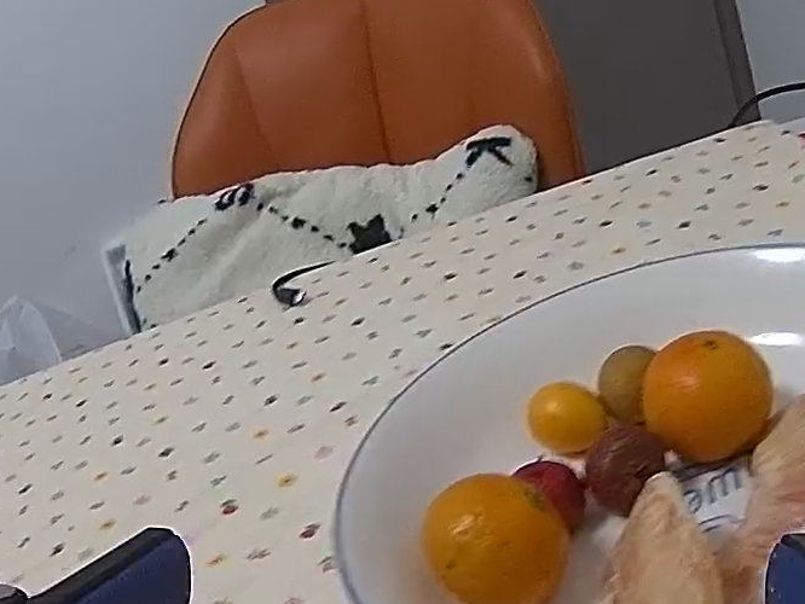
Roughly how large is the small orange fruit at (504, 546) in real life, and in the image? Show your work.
Physical size: about 3.9 cm
Endpoints: (428, 509), (561, 575)
Size in the image = sqrt((561 - 428)^2 + (575 - 509)^2) = 148 px
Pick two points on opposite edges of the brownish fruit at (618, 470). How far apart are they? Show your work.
Physical size: about 2.4 cm
Endpoints: (595, 498), (649, 433)
Size in the image = sqrt((649 - 595)^2 + (498 - 433)^2) = 85 px
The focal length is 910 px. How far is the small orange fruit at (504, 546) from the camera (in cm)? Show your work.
Distance from the camera = focal length * physical size / size in the image = 910 * 3.9 / 148 = 24.0 cm
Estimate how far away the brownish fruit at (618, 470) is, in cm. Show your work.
Distance from the camera = focal length * physical size / size in the image = 910 * 2.4 / 85 = 25.7 cm
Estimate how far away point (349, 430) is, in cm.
36.8
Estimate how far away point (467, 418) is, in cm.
30.1
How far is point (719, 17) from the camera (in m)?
1.705
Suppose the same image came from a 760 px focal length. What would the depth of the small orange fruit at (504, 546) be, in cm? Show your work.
Distance from the camera = focal length * physical size / size in the image = 760 * 3.9 / 148 = 20.0 cm
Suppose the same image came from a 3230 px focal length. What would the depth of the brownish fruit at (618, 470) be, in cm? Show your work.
Distance from the camera = focal length * physical size / size in the image = 3230 * 2.4 / 85 = 91.2 cm
